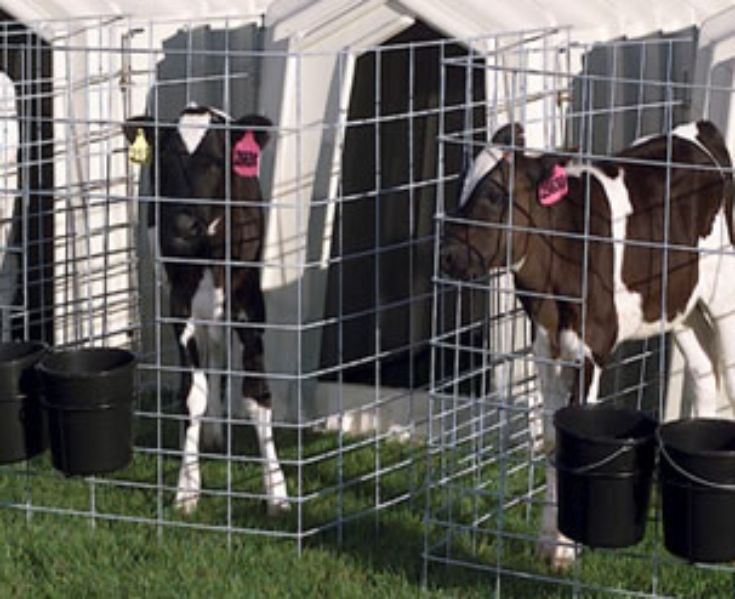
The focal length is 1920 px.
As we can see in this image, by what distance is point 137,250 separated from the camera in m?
9.61

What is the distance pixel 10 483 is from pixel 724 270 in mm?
3202

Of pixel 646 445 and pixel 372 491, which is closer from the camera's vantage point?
pixel 646 445

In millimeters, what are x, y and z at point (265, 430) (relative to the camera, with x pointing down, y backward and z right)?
(546, -8133, -425)

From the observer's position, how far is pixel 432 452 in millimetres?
8081

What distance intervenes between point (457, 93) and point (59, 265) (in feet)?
7.62

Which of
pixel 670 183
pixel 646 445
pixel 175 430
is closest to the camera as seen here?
pixel 646 445

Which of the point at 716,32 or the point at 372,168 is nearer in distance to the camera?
the point at 716,32

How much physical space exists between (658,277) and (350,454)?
202 cm

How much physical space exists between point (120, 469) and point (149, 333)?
221cm

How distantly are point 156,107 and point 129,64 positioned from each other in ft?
0.90

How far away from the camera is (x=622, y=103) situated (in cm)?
987

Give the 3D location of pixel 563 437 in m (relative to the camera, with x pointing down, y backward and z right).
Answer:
(0.47, -6.58, 0.67)

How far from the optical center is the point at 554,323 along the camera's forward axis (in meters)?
7.42

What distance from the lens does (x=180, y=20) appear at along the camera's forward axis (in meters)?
10.1

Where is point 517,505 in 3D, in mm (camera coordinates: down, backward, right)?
(880, -8275, 645)

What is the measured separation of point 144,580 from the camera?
7.35m

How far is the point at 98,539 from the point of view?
7785 mm

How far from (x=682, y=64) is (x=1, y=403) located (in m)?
4.57

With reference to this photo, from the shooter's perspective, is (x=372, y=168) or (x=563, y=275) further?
(x=372, y=168)

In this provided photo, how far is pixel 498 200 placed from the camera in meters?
7.16

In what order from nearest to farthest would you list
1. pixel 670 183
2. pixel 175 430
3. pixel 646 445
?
pixel 646 445 < pixel 670 183 < pixel 175 430

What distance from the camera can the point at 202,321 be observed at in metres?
8.19
